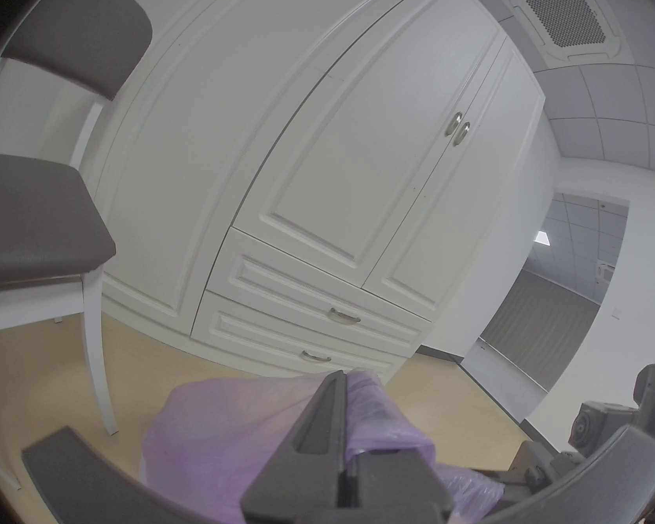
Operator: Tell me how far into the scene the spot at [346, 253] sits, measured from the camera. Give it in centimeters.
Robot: 56.0 cm.
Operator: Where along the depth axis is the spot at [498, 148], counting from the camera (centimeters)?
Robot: 55.2 cm.
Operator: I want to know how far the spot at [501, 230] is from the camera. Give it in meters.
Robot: 1.415 m.
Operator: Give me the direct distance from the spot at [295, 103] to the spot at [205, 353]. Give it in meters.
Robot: 0.746 m.
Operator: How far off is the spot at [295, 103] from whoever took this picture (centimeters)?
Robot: 40.8 cm.
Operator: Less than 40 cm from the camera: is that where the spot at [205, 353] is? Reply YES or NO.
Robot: NO.
